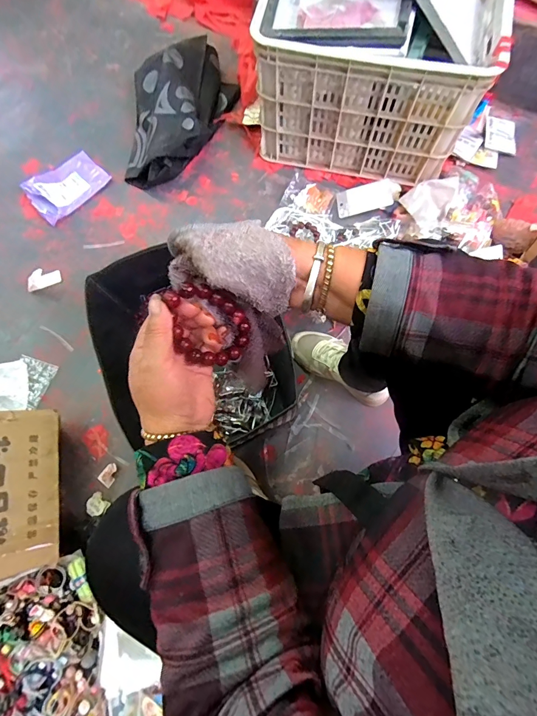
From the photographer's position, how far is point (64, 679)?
57.5cm

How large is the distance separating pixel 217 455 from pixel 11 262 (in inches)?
36.68

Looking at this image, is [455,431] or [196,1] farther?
[196,1]

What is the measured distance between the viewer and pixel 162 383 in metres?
0.278

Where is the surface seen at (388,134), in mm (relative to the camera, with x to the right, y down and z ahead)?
(284, -529, 834)

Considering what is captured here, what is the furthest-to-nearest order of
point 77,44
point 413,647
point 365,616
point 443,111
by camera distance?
1. point 77,44
2. point 443,111
3. point 365,616
4. point 413,647

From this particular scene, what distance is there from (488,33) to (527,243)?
0.465m

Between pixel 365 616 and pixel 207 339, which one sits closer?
pixel 365 616

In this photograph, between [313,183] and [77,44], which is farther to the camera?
[77,44]

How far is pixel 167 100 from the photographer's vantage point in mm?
902

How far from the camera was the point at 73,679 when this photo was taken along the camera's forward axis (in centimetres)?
58.0

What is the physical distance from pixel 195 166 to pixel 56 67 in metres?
0.635

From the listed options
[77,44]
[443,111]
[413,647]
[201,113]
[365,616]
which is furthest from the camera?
[77,44]

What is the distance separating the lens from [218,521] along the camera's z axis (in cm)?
26.8

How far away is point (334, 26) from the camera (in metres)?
0.705

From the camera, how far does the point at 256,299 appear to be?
31.2cm

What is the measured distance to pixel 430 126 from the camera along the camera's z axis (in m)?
0.794

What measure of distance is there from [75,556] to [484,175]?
129.7cm

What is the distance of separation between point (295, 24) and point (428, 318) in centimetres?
78.1

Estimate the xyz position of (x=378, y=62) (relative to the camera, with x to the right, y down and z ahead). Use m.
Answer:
(0.215, -0.579, 0.692)

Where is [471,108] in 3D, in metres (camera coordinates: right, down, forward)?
(0.427, -0.524, 0.742)

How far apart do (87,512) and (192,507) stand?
60.6 centimetres

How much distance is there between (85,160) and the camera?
100.7 centimetres
